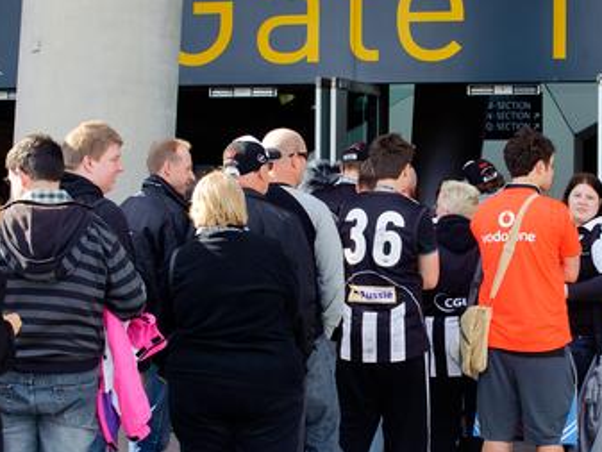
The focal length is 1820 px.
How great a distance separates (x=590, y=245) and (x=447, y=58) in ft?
14.4

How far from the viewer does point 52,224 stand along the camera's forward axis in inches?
254

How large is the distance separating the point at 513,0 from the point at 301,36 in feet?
5.27

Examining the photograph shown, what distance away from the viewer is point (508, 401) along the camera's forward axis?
8.45m

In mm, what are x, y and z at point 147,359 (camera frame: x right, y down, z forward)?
(-623, 544, 7425)

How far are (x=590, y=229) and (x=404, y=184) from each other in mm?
1316

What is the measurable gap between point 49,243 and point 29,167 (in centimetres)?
31

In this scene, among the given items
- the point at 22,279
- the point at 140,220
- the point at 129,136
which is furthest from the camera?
the point at 129,136

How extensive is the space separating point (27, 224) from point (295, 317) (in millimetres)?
1060

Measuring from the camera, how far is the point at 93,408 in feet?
21.5

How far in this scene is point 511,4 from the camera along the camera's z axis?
1311cm

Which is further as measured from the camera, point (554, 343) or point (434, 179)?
point (434, 179)

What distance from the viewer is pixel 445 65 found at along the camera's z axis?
13.2m

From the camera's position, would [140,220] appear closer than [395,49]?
Yes

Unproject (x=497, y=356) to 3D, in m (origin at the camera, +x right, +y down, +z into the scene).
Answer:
(0.91, 0.61, 8.43)

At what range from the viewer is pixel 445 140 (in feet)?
46.0

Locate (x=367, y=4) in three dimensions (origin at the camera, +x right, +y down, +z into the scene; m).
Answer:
(0.49, -1.63, 13.38)

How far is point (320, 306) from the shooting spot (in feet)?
24.7

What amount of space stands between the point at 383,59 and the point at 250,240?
6.83m

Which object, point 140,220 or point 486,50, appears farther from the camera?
point 486,50

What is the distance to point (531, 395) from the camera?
329 inches

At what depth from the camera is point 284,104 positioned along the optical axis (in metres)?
14.1

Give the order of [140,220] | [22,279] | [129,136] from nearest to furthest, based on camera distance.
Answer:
[22,279] < [140,220] < [129,136]
